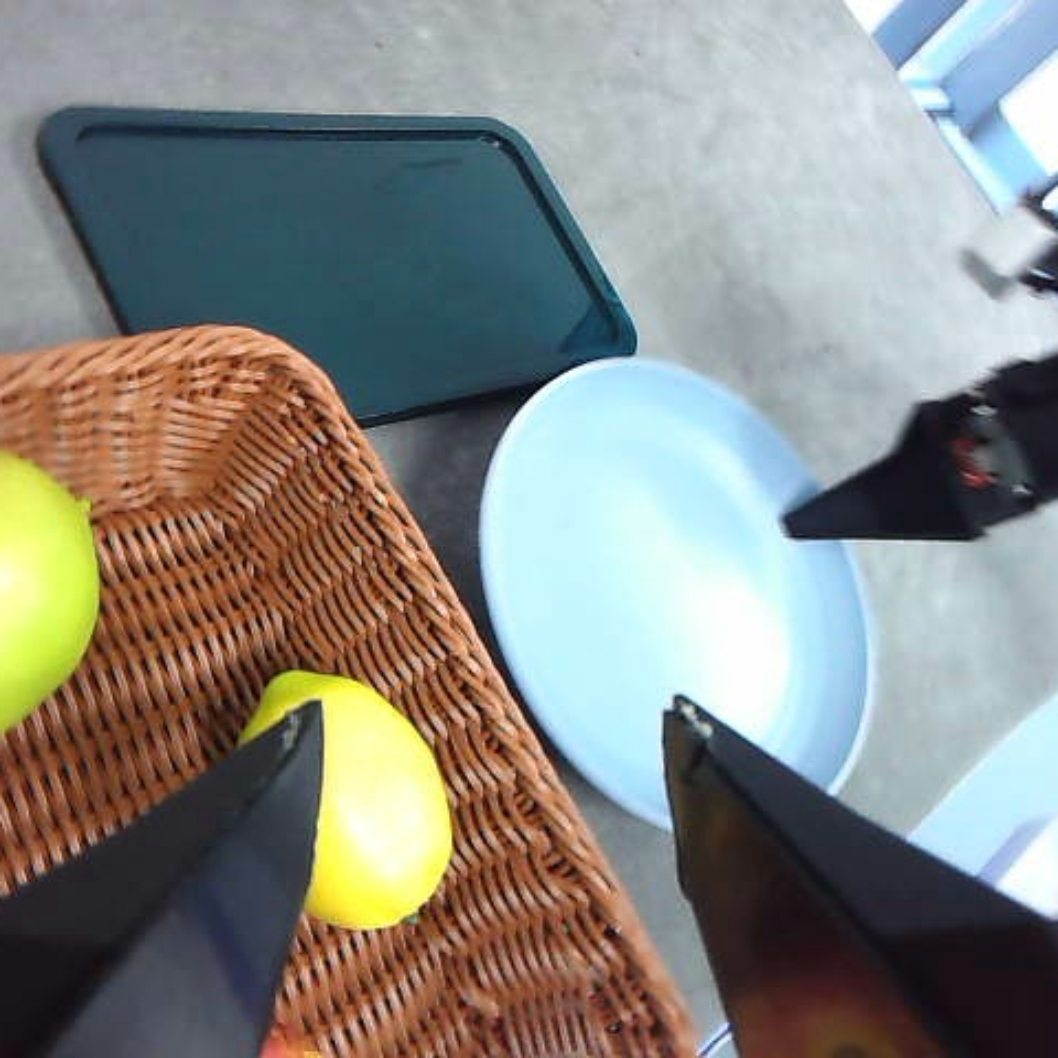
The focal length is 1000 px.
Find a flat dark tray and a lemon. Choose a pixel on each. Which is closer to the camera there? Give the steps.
Flat dark tray: pixel (340, 254), depth ≈ 46.5 cm
Lemon: pixel (358, 807), depth ≈ 28.0 cm
Depths: 28.0 < 46.5
Answer: lemon
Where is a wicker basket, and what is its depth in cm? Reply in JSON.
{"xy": [60, 395], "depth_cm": 30.1}
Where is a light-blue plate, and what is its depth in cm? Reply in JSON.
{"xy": [655, 594], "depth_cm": 47.3}
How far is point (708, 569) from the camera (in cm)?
50.0
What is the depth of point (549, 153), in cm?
59.7
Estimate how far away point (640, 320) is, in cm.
56.7
